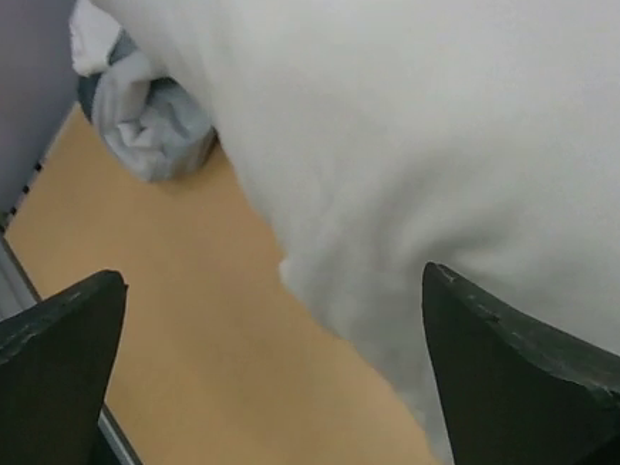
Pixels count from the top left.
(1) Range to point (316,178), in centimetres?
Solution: 17.4 centimetres
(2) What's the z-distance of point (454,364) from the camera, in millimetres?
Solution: 125 millimetres
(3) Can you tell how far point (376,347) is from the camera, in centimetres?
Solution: 18.5 centimetres
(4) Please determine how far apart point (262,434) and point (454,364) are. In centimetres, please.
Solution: 29.2 centimetres
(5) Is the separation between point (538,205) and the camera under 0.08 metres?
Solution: No
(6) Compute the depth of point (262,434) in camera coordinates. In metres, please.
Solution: 0.388 metres
